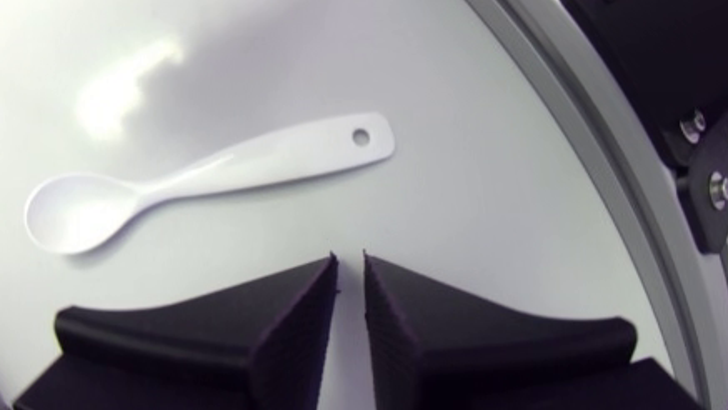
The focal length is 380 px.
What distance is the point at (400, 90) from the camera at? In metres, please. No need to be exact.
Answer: Roughly 0.13m.
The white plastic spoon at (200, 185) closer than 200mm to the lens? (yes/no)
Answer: Yes.
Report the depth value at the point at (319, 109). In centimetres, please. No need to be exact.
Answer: Roughly 12cm.
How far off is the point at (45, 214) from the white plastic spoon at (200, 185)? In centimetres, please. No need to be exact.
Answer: Roughly 6cm.
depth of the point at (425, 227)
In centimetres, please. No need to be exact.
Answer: Roughly 12cm.
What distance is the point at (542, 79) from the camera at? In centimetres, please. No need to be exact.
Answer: Roughly 13cm.
